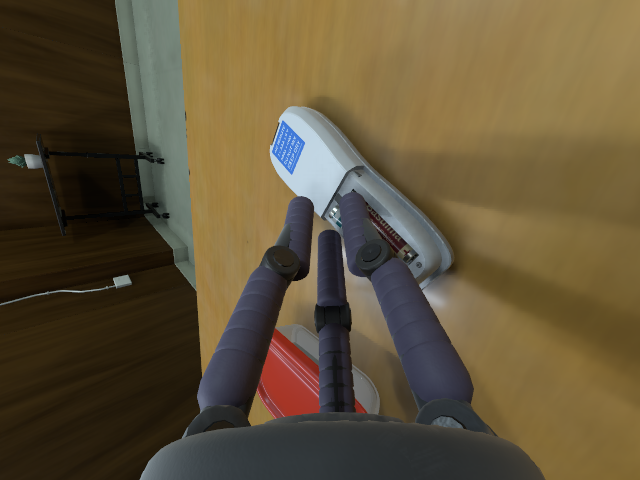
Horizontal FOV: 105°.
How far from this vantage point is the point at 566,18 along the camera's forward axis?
0.282ft

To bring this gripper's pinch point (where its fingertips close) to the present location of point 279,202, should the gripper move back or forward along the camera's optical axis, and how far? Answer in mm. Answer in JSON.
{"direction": "forward", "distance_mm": 93}

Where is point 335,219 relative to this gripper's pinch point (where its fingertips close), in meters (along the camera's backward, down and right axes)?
(-0.011, -0.006, 0.005)

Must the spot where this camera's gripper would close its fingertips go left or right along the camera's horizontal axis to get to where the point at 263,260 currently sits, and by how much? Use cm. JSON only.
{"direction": "left", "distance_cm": 2.4}

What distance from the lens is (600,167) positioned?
0.284 ft

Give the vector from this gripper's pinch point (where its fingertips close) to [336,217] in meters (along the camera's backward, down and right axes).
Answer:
(-0.010, -0.007, 0.005)

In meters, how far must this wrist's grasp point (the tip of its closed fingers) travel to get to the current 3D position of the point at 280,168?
0.074

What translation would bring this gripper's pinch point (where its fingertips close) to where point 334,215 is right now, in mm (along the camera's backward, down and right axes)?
(-11, -8, 4)

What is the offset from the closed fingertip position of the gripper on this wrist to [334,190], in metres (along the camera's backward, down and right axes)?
(-0.016, -0.023, 0.004)

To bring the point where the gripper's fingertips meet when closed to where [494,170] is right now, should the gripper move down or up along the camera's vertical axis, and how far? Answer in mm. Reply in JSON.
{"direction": "up", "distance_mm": 25}

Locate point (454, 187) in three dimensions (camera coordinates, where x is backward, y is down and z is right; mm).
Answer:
(-120, -26, 65)

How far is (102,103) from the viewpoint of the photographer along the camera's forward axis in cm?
182.4

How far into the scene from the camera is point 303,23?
0.168 meters

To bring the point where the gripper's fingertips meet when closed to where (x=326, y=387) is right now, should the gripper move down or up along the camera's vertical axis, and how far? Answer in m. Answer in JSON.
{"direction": "down", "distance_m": 0.062}

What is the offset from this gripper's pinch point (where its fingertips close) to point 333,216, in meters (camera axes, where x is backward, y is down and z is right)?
(-0.011, -0.008, 0.004)

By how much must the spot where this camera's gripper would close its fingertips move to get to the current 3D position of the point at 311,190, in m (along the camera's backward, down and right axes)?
(-0.029, -0.026, -0.010)

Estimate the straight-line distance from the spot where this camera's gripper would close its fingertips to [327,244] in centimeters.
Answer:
0.9
